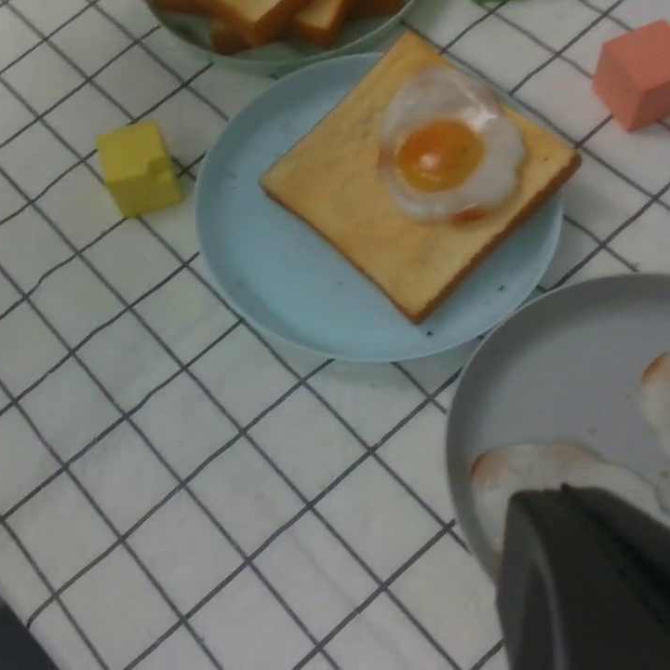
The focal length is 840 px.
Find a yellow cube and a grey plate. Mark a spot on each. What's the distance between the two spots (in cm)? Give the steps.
Yellow cube: pixel (133, 154), depth ≈ 45.3 cm
Grey plate: pixel (551, 375), depth ≈ 39.9 cm
Difference across the image ≈ 23.4 cm
Depth difference = 45.3 - 39.9 = 5.4 cm
Straight-line distance = √(difference across the image² + depth difference²) = √(23.4² + 5.4²) = 24.0 cm
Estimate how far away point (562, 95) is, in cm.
46.5
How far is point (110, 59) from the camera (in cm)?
53.0
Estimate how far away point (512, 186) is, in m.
0.41
